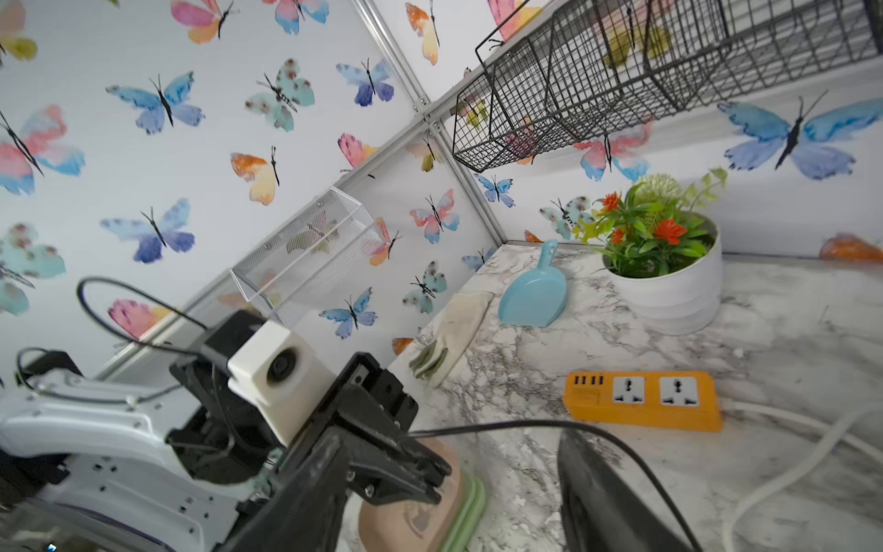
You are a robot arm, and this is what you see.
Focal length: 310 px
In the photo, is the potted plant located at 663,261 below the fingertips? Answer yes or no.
no
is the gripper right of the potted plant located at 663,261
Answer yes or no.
no
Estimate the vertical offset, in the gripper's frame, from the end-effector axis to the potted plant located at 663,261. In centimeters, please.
down 6.2 centimeters
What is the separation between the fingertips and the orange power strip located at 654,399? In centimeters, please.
approx. 35.0 centimeters
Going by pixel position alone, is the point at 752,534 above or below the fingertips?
below
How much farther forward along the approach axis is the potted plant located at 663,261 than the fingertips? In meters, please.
approx. 0.272 meters
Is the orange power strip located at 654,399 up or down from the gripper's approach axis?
down
